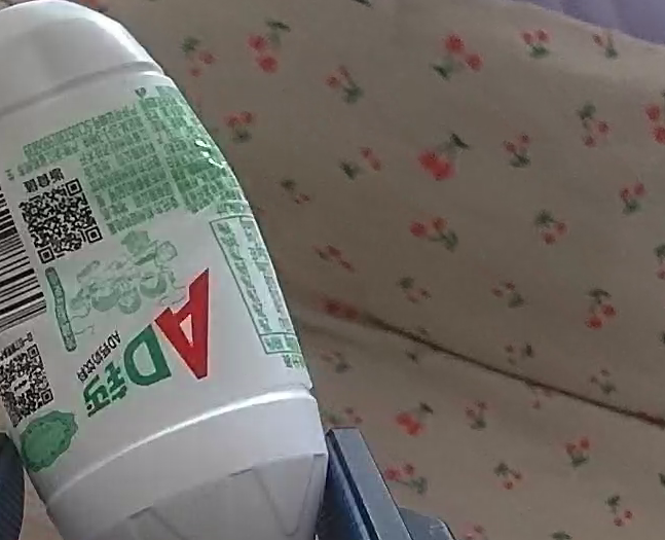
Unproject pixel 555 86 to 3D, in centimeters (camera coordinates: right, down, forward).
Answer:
(8.2, -6.4, 25.1)

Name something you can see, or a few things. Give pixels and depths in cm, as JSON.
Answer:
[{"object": "cherry-print cloth", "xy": [582, 221], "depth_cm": 26.7}]

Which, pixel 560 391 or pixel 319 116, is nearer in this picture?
pixel 319 116

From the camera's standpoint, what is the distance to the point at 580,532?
0.283 metres

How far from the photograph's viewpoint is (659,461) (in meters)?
0.301

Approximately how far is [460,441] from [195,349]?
0.232m

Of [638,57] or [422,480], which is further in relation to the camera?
[422,480]

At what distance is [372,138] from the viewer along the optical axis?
0.865ft

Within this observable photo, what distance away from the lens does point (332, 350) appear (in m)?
0.330

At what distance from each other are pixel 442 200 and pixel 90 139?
0.610 ft

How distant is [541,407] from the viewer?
0.310 m

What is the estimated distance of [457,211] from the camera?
0.271 meters

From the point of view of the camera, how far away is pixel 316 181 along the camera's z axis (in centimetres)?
27.5

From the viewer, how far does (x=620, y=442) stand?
30.5 centimetres

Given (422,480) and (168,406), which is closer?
(168,406)

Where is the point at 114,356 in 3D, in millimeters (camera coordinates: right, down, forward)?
(-28, 11, 93)

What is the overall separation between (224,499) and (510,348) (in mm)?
231

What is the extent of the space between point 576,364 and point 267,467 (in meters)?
0.236
